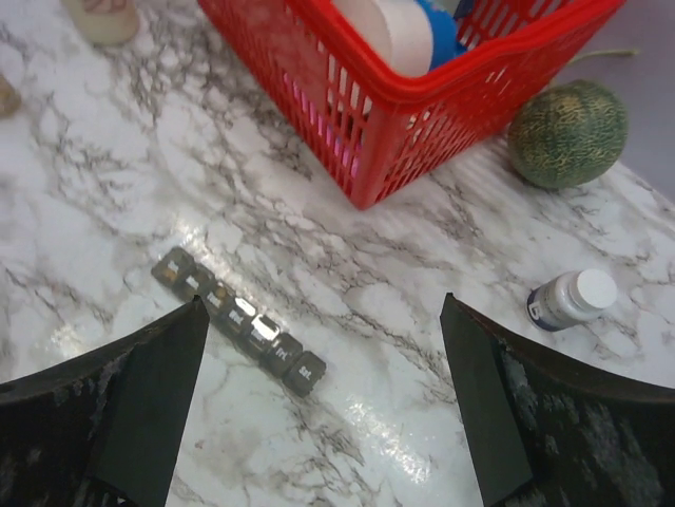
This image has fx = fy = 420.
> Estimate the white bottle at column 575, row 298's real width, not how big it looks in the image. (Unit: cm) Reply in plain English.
The physical width of the white bottle at column 575, row 298 comes out to 4.9 cm.
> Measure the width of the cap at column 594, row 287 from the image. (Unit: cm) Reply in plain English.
The cap at column 594, row 287 measures 4.1 cm across.
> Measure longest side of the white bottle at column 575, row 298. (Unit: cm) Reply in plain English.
Measured along its longest side, the white bottle at column 575, row 298 is about 9.1 cm.
